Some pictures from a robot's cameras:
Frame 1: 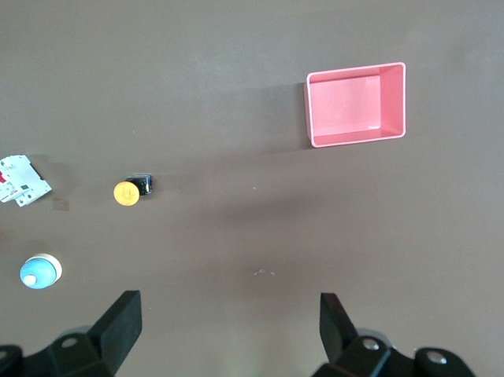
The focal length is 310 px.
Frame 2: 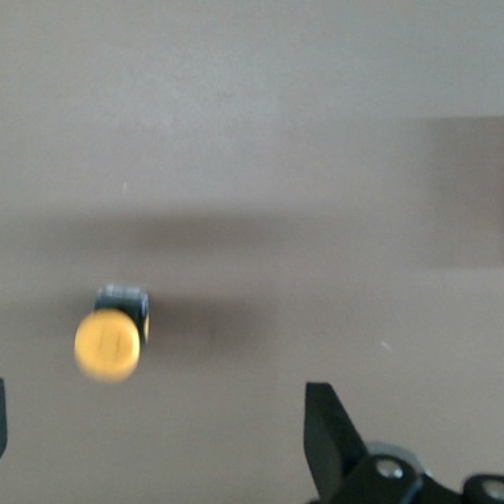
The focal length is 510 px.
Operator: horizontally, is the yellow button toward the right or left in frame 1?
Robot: left
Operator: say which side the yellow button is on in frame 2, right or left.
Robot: left
